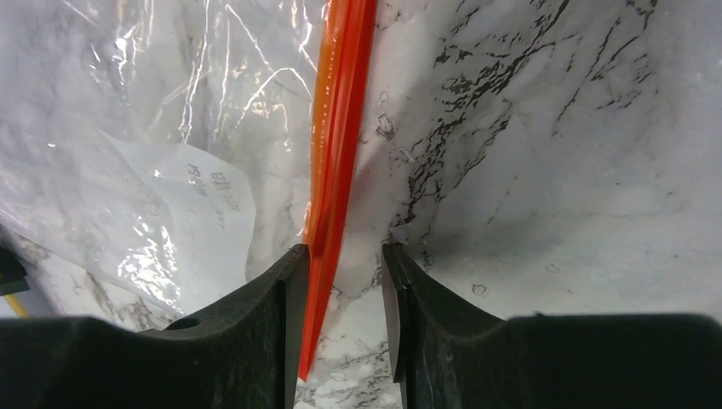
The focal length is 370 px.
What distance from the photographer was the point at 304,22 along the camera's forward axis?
0.116 metres

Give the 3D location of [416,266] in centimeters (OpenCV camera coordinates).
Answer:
(1.7, 1.9, 11.6)

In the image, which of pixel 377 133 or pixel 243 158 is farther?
pixel 243 158

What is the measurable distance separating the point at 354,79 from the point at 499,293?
0.309ft

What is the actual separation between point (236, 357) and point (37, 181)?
0.285 metres

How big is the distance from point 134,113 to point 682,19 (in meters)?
0.202

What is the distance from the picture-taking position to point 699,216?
9.9 cm

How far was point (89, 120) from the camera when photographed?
191mm

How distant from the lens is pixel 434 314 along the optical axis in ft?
0.257

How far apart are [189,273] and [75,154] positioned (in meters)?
0.096

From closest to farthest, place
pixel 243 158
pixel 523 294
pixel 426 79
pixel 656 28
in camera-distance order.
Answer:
1. pixel 656 28
2. pixel 426 79
3. pixel 523 294
4. pixel 243 158

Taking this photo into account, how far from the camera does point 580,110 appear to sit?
97 millimetres

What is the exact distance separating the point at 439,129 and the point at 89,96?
17.5 cm

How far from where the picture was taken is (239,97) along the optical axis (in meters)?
0.142

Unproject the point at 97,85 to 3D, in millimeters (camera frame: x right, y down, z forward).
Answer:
(-127, -58, 174)

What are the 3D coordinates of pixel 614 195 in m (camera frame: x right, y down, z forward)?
(0.072, -0.003, 0.105)

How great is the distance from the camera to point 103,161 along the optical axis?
0.674 ft

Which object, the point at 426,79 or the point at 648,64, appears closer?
the point at 648,64

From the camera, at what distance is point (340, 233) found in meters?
0.154

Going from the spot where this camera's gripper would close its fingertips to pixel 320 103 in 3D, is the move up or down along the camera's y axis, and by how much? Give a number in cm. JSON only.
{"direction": "up", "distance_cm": 5.4}

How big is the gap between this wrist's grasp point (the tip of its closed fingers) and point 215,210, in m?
0.078

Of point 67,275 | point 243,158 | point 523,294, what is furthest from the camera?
point 67,275

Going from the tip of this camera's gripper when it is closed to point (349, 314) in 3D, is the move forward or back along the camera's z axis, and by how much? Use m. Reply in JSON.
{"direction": "forward", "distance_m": 0.036}

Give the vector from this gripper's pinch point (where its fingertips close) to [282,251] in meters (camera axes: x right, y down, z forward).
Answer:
(-0.033, 0.004, 0.032)

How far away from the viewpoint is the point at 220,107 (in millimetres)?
149

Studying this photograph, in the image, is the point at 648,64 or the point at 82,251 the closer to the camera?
the point at 648,64
